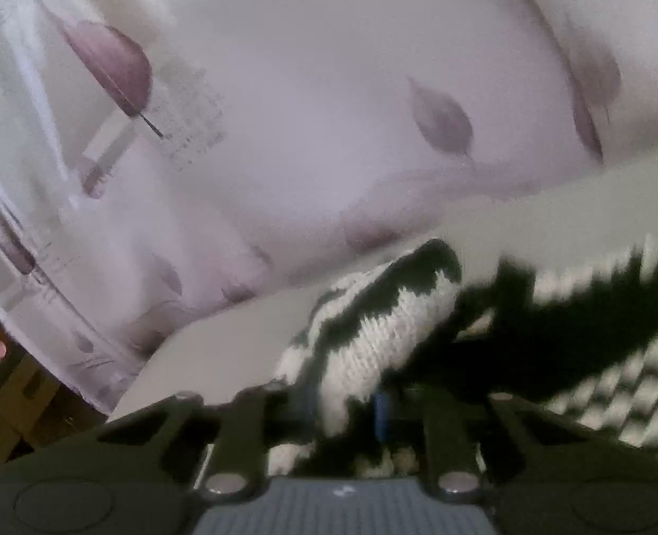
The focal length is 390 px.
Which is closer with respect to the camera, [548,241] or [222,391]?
[548,241]

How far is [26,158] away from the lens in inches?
20.26

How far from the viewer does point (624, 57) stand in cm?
23.7

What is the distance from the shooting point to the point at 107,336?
0.74 meters

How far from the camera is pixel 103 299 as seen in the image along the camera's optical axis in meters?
0.69

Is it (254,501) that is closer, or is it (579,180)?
(254,501)

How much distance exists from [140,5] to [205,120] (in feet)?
0.51

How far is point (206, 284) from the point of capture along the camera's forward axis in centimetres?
63.8

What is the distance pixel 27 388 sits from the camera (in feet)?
2.72

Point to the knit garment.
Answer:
(390,311)

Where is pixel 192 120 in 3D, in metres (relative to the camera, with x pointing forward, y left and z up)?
(0.398, 0.151, 0.163)

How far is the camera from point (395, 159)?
1.310ft

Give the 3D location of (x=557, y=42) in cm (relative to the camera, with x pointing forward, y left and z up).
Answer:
(26.4, -20.0, 20.0)

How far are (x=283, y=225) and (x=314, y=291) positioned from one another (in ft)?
0.29

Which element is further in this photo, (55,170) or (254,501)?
(55,170)

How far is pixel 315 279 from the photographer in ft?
1.67

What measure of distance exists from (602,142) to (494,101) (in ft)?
0.39

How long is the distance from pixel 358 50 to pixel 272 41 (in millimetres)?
86
